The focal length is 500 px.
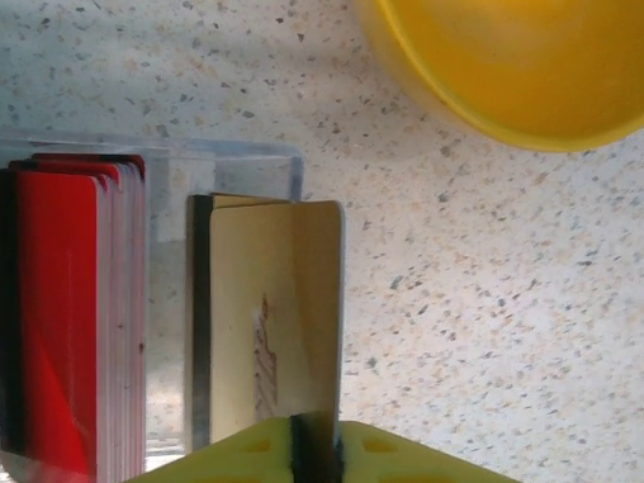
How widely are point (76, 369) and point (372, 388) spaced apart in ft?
0.38

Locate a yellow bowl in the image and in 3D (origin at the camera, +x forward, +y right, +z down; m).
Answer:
[522, 42], at (0.176, 0.070, -0.069)

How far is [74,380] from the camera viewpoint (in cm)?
10.6

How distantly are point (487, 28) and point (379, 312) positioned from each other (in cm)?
10.8

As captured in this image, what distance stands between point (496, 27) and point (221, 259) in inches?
4.97

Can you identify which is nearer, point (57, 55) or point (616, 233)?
point (57, 55)

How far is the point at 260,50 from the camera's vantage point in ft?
0.54

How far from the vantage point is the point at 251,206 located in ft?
0.36

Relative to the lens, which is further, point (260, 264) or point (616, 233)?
point (616, 233)

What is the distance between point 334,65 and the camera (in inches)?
6.76

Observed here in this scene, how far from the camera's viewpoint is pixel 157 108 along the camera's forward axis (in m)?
0.16

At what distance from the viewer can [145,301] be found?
0.344 ft

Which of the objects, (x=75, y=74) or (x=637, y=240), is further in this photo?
(x=637, y=240)

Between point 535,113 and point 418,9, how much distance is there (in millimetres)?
52

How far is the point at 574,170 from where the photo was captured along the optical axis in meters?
0.20

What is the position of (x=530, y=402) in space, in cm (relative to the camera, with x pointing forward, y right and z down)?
(21.3, 9.0, 7.0)

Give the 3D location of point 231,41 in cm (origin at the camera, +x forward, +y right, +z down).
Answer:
(16.2, -2.9, -6.5)

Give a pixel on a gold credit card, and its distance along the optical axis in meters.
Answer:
[263,321], 0.103 meters

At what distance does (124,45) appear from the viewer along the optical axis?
0.503 feet
